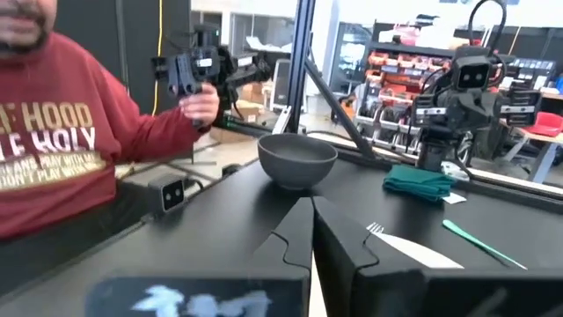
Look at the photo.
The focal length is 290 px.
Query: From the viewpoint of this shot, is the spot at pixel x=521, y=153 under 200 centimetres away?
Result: No
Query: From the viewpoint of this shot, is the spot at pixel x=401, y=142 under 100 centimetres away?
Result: No
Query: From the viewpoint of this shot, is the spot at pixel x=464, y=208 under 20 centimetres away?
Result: No
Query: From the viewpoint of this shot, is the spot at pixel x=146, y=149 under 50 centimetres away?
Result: No
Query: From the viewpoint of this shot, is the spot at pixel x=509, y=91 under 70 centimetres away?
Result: Yes
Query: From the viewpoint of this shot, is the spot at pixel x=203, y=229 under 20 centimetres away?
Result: No
